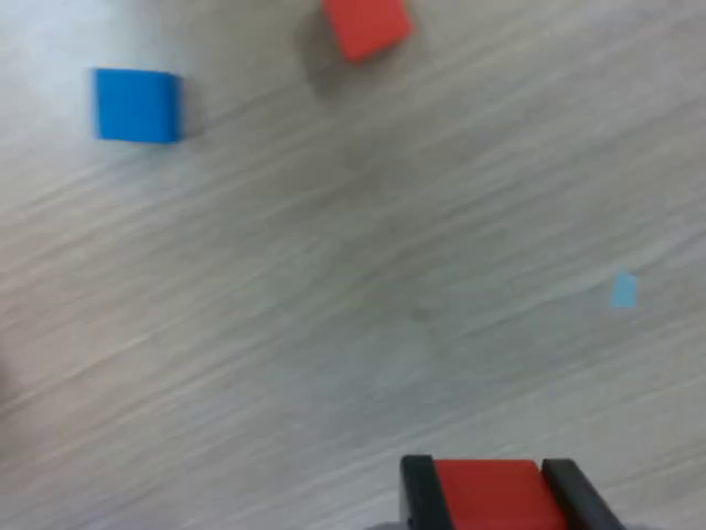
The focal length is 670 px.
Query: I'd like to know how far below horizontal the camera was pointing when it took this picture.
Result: 75 deg
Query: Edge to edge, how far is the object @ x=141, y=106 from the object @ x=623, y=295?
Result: 189 mm
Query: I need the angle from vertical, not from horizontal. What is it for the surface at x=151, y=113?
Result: 89 deg
